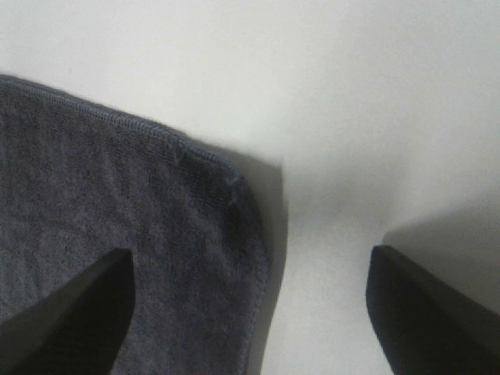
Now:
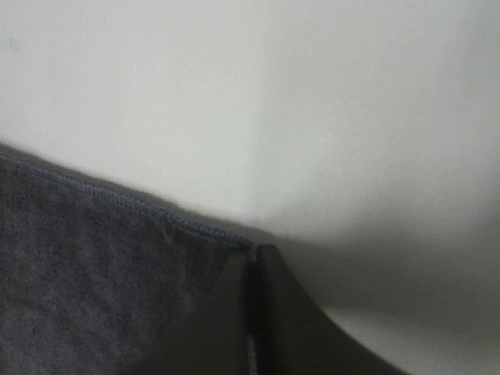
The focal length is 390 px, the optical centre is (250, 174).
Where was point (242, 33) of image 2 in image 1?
out of view
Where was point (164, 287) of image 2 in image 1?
[176, 204]
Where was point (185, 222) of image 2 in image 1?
[194, 145]
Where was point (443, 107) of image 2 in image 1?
[415, 29]
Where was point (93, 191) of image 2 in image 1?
[116, 121]
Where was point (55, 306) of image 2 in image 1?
[84, 225]
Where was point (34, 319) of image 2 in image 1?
[67, 238]
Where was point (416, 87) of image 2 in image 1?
[393, 11]
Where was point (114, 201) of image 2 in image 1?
[133, 130]
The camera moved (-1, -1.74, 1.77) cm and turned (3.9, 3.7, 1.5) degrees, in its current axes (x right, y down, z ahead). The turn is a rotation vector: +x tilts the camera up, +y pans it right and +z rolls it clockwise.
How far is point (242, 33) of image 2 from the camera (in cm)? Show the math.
Same point in image 1: out of view, so can't triangulate
Depth by eye ≈ 12.0 cm
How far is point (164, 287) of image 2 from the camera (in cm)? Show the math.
Same point in image 1: (176, 204)
Lens distortion: small
With the camera's turn undone = (176, 204) rotated by (-3.9, -3.7, -1.5) degrees = (150, 234)
Shift in y = 234 - 287 = -53 px
Pixels from centre = 234 - 174 = 60 px
Depth = (focal length * move down - pixels from centre * move ahead) / shift = (390 * (-1.74) - 60 * 1.77) / (-53) = (-678.6 - 106.2) / (-53) = -784.8 / (-53) = 14.8 cm
